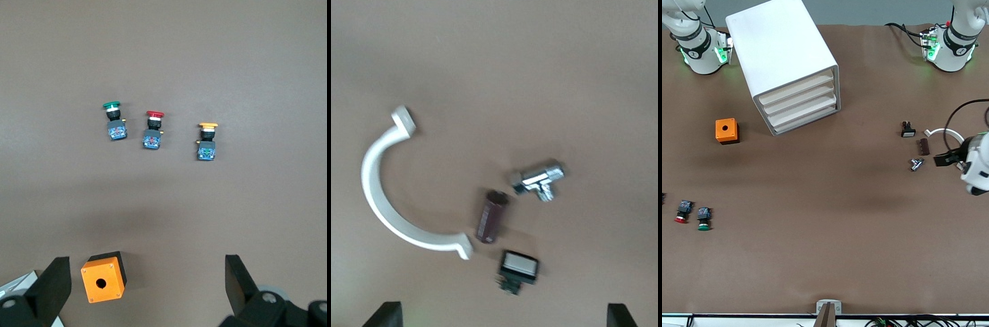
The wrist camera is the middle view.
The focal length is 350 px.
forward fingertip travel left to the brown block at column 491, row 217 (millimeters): 247
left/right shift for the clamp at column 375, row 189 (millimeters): left 175
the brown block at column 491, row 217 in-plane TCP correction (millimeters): left 31 / up 10
